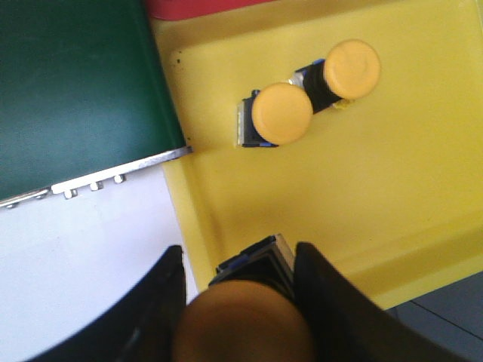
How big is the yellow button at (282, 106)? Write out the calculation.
Physical span ≈ 3.7 cm
Edges: (282, 83), (282, 144)
Span in the image = 144 − 83 = 61 px
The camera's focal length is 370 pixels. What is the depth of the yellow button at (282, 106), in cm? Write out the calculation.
Depth = focal length × physical span / span in the image = 370 × 3.7 / 61 = 22.4 cm
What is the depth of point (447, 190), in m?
0.34
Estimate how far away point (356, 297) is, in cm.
8.3
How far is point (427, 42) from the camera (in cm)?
33.1
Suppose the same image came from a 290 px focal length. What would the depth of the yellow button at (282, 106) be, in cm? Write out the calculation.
Depth = focal length × physical span / span in the image = 290 × 3.7 / 61 = 17.6 cm
